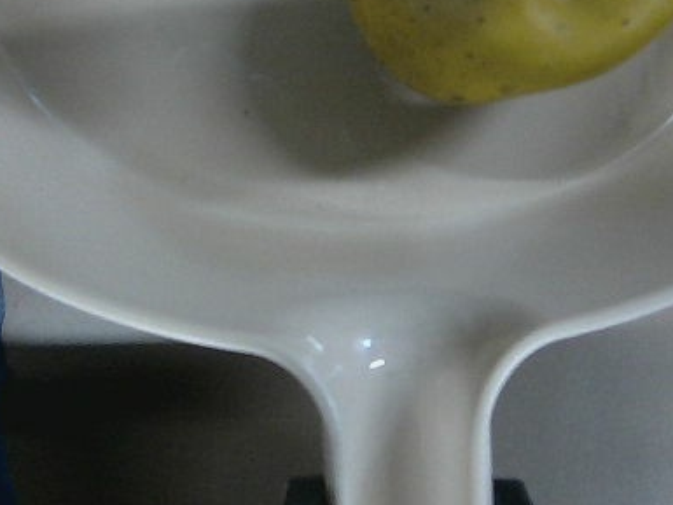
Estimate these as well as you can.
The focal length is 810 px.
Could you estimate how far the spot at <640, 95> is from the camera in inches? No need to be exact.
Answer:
roughly 8 inches
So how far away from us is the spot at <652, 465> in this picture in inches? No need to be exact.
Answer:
roughly 10 inches
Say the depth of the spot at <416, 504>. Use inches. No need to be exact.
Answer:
roughly 6 inches
